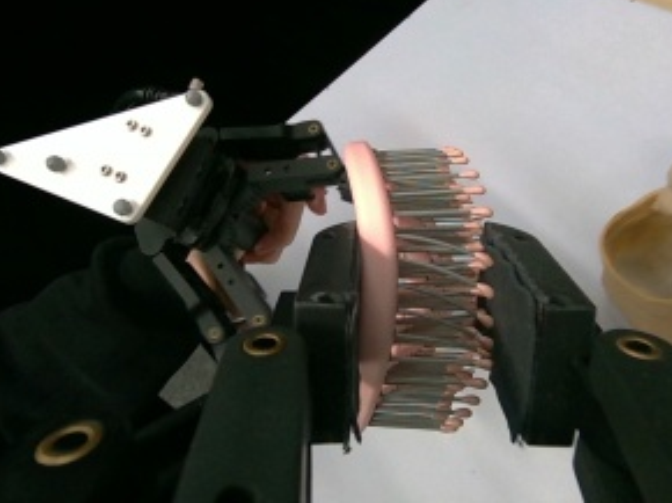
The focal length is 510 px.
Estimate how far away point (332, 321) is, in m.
0.072
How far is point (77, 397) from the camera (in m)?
0.342
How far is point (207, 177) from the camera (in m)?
0.257
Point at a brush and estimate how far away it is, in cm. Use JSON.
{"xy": [427, 348], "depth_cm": 10.1}
